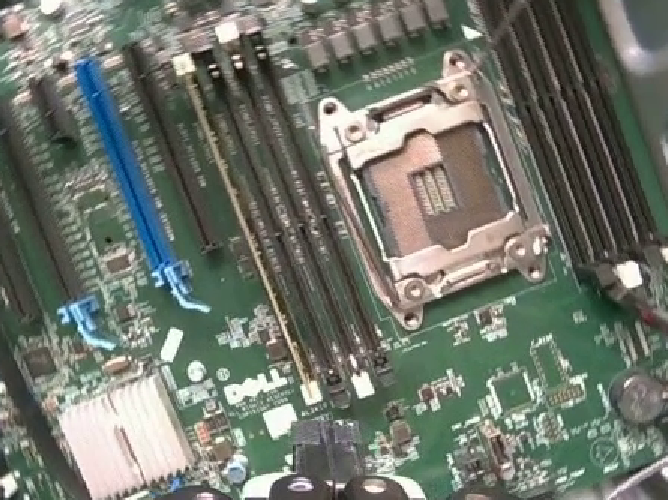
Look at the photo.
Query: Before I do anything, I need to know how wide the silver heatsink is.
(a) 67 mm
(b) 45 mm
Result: b
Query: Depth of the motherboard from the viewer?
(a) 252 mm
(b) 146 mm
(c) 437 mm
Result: a
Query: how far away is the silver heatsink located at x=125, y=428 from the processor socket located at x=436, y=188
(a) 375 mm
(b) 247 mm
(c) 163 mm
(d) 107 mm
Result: c
